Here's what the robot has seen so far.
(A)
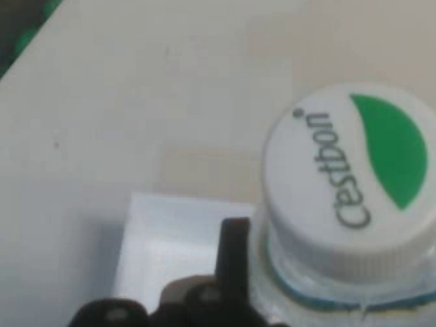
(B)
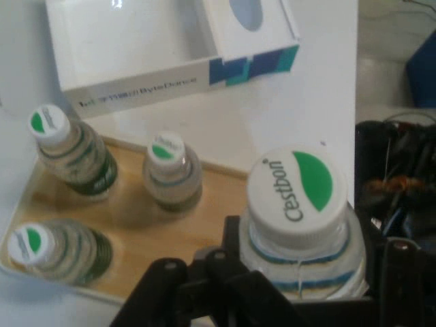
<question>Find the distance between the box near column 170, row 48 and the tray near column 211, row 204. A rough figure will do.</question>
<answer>around 24 cm</answer>
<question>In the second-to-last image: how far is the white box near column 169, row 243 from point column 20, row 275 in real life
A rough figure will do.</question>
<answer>around 9 cm</answer>
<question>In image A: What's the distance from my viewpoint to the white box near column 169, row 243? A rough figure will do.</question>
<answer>around 51 cm</answer>
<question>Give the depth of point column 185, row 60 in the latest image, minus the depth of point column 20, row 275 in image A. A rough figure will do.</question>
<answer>9 cm</answer>
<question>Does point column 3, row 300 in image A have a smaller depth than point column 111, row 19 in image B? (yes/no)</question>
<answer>yes</answer>
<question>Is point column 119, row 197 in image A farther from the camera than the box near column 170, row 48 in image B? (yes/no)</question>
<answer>no</answer>
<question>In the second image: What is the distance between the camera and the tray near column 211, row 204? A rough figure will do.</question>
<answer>around 53 cm</answer>
